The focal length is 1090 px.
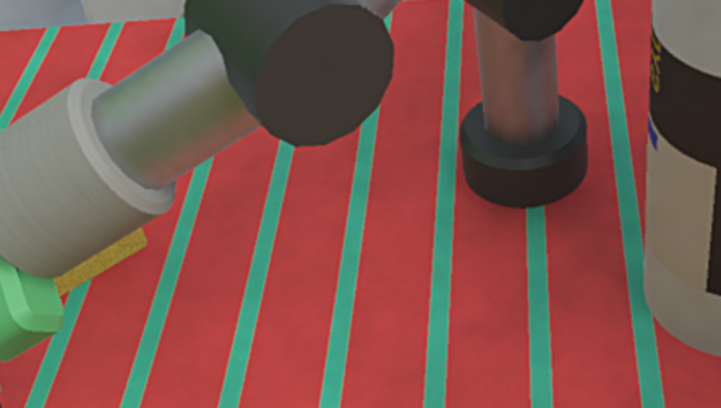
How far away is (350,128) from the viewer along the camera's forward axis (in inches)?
14.66

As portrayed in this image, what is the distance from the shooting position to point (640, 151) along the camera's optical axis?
1.967 feet

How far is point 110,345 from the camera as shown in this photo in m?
0.554

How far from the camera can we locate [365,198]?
1.989 ft

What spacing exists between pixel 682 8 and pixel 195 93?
176mm

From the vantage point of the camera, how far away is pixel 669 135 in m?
0.431

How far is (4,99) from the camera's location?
0.735 m

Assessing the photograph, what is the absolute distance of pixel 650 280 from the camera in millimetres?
504

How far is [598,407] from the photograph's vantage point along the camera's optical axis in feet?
1.575

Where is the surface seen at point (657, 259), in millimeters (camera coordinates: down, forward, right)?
(25, 486, 134)

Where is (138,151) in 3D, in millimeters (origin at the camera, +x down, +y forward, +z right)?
(-18, 375, -76)

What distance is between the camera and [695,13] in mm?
383

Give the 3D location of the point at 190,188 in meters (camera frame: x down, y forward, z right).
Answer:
(-0.009, 0.636, -0.099)
